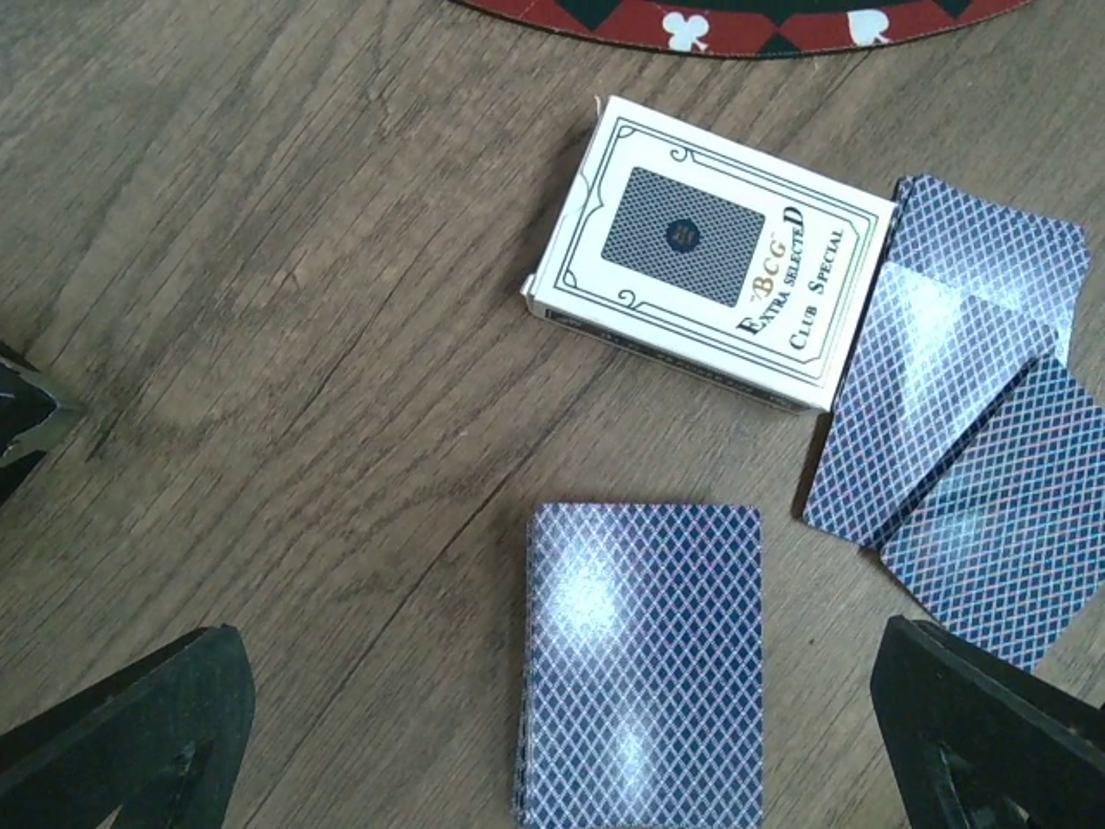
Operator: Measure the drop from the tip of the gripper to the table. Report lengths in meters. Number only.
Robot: 0.103
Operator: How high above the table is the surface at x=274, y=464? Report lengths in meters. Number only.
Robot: 0.000
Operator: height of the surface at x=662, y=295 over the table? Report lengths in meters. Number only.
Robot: 0.020
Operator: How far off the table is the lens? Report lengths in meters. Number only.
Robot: 0.200
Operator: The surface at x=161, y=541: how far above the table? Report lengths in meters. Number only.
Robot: 0.000
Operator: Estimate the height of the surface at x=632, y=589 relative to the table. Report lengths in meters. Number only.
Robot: 0.016
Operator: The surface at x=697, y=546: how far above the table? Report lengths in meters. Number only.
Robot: 0.016
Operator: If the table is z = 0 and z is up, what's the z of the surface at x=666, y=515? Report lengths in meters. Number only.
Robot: 0.016
